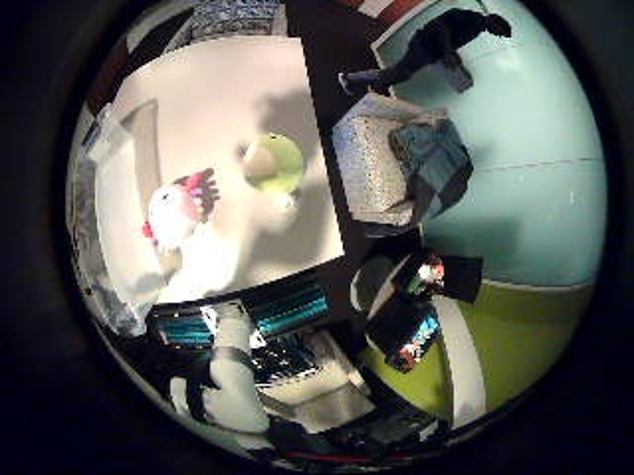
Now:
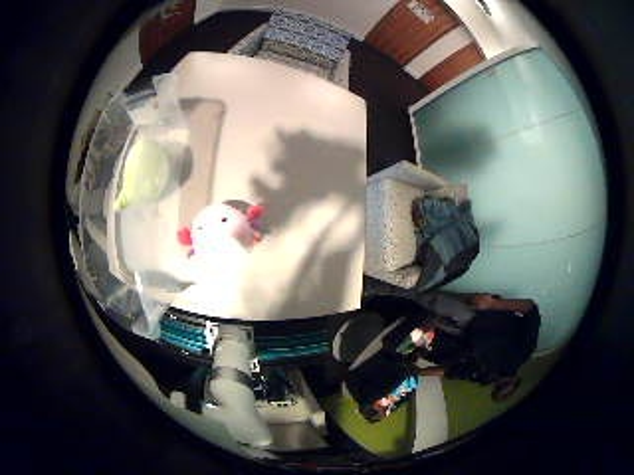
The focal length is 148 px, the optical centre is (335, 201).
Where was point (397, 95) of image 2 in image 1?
[358, 37]
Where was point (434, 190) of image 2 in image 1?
[412, 120]
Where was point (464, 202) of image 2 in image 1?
[445, 122]
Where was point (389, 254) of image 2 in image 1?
[376, 194]
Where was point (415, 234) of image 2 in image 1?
[400, 168]
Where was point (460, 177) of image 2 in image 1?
[439, 104]
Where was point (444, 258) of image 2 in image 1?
[437, 185]
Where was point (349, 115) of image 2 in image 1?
[282, 56]
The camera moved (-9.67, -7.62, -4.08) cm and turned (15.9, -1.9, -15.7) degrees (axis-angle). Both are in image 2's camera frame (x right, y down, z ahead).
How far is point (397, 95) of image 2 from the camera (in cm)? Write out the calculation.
Same point in image 1: (358, 37)
Lens distortion: too large to triangulate
Depth ≈ 245.4 cm
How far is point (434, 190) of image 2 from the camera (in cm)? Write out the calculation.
Same point in image 1: (412, 120)
Lens distortion: too large to triangulate
Depth ≈ 120.2 cm
